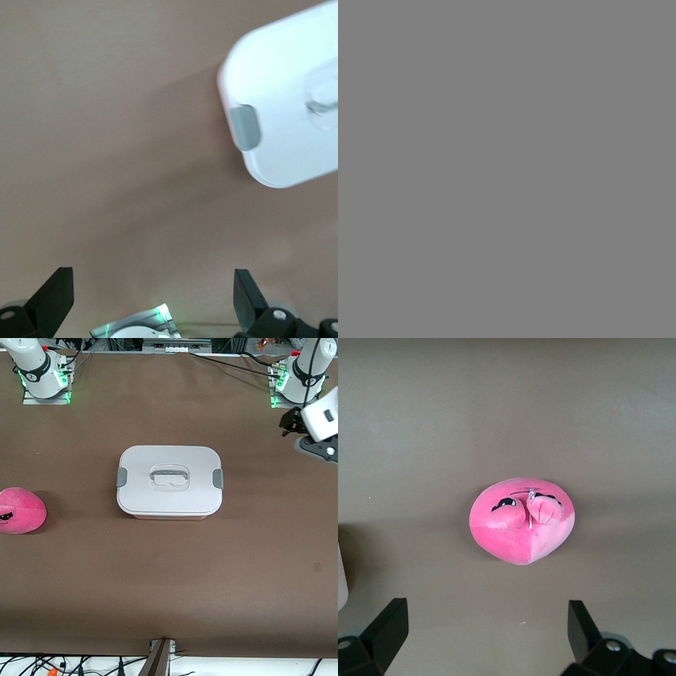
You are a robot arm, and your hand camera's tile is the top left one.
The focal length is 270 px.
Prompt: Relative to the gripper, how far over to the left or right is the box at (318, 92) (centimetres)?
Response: right: 22.0

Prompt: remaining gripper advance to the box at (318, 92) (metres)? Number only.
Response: 0.240

